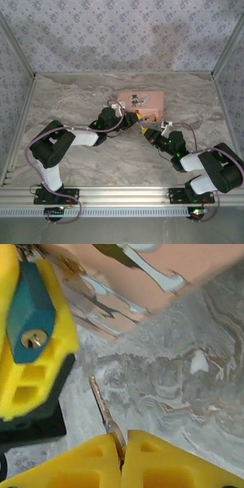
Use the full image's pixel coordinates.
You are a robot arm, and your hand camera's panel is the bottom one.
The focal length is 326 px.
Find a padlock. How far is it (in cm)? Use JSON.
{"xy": [31, 318], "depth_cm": 9.5}
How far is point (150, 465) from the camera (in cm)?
7.3
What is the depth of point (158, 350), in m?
0.301
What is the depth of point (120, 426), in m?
0.351
